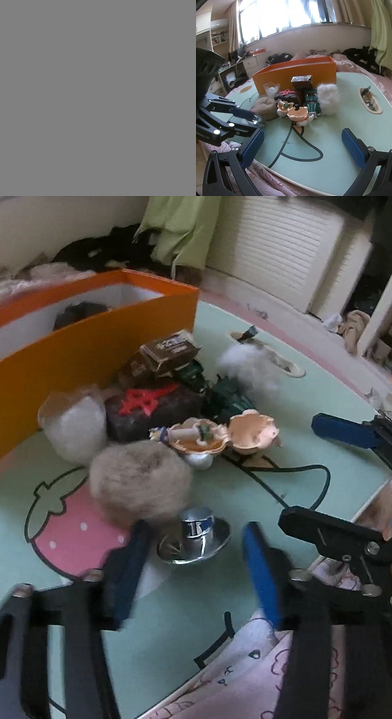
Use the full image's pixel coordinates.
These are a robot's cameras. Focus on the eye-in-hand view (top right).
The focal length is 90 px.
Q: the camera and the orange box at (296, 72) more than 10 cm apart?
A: yes
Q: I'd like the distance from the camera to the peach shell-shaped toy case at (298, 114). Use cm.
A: 13.1 cm
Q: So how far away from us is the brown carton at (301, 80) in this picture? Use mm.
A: 178 mm
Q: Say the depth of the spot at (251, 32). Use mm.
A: 1524 mm
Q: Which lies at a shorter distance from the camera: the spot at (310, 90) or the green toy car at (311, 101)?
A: the green toy car at (311, 101)
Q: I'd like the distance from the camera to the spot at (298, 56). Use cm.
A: 123.9 cm
